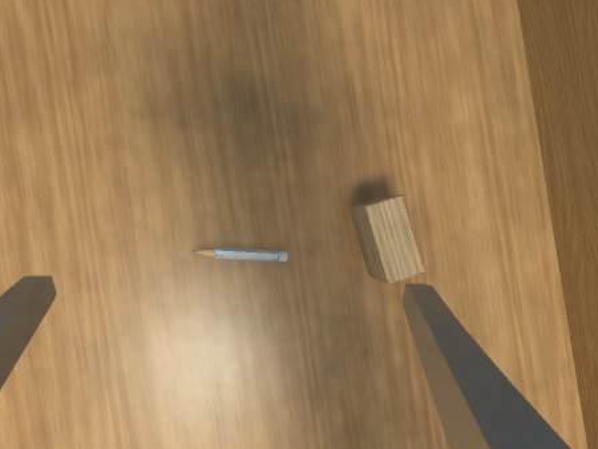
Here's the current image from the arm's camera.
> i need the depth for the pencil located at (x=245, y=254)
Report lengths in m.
0.383 m or so.
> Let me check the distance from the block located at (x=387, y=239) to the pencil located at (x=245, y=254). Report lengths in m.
It's about 0.126 m.
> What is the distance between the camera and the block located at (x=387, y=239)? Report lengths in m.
The camera is 0.357 m from the block located at (x=387, y=239).
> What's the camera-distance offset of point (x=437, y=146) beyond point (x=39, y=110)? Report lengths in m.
Just about 0.059 m.
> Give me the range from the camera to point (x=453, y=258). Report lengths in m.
Looks like 0.425 m.
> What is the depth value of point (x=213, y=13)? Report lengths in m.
Depth: 0.383 m.
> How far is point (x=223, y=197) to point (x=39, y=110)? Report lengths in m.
roughly 0.181 m
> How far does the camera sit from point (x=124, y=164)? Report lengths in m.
I'd say 0.373 m.
